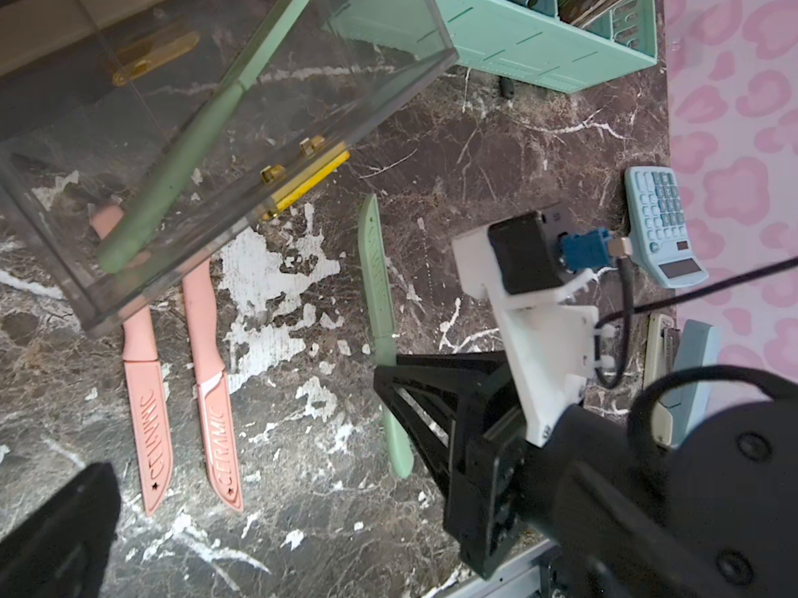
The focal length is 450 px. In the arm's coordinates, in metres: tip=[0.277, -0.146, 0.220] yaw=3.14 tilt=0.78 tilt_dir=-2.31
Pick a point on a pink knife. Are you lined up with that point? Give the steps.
Pink knife: pixel (143, 370)
Going straight down, the gripper lands at: (144, 350)
Gap right in the picture ~ -0.001 m
Gap up in the picture ~ -0.010 m
Picture right, in the arm's axes = (cos(yaw), sin(yaw)) = (cos(3.14), sin(3.14)) = (-1.000, 0.002)
Picture up, in the arm's axes = (-sin(yaw), cos(yaw)) = (-0.002, -1.000)
Move = gap right * picture right + gap up * picture up = -0.001 * (-1.000, 0.002) + (-0.010) * (-0.002, -1.000) = (0.001, 0.010) m
Target = tip + move = (0.277, -0.146) + (0.001, 0.010) = (0.278, -0.136) m
Distance to move = sqrt(0.001**2 + 0.010**2) = 0.010 m
Lined up (within 0.02 m)? 0.010 < 0.02, so yes
